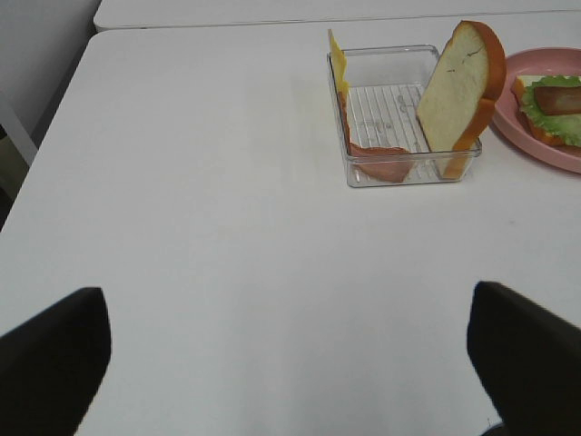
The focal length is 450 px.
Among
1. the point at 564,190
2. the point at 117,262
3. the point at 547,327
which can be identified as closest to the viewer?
the point at 547,327

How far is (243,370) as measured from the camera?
35.5cm

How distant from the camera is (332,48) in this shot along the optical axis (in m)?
0.515

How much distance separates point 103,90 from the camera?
1.945 ft

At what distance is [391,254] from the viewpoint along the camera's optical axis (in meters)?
0.421

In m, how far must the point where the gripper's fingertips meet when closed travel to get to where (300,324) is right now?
0.268

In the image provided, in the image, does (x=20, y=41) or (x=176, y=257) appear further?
(x=20, y=41)

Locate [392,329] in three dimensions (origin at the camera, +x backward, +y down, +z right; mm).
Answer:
(-374, 109, 86)

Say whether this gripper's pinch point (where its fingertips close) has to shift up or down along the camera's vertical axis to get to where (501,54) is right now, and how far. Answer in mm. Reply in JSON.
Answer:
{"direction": "up", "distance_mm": 158}

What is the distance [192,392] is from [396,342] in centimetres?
16.6

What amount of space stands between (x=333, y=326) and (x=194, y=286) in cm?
12.8

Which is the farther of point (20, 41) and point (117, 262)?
point (20, 41)

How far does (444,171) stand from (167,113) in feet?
1.100

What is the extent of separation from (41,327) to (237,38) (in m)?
0.633

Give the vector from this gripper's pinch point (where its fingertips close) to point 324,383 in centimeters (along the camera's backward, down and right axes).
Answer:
(-22.6, 11.1, 2.7)

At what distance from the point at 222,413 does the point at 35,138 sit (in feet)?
1.478

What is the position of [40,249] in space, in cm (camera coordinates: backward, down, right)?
(-43.2, 4.9, -23.7)

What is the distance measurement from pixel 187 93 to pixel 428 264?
37.0 cm

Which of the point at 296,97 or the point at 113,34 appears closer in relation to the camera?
the point at 296,97

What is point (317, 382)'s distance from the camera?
0.347 metres

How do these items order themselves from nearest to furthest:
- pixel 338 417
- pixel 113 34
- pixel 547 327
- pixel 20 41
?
1. pixel 547 327
2. pixel 338 417
3. pixel 20 41
4. pixel 113 34

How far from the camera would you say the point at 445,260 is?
0.416 metres

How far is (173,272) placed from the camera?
412mm

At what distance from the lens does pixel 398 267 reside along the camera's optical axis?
1.350 feet

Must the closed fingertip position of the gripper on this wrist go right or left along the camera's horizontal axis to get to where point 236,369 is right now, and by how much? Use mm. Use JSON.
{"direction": "left", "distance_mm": 41}

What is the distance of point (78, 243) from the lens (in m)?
0.435

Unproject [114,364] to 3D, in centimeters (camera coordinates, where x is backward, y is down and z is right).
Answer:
(-35.9, 13.2, -13.8)
